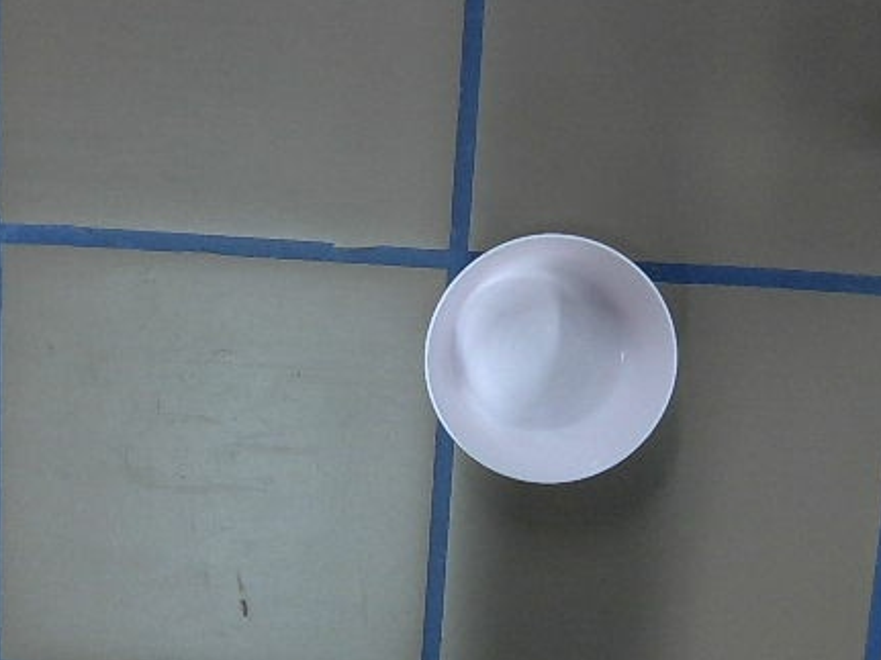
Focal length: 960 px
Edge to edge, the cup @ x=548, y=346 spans 12.0 cm.
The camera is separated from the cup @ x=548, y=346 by 48.9 cm.
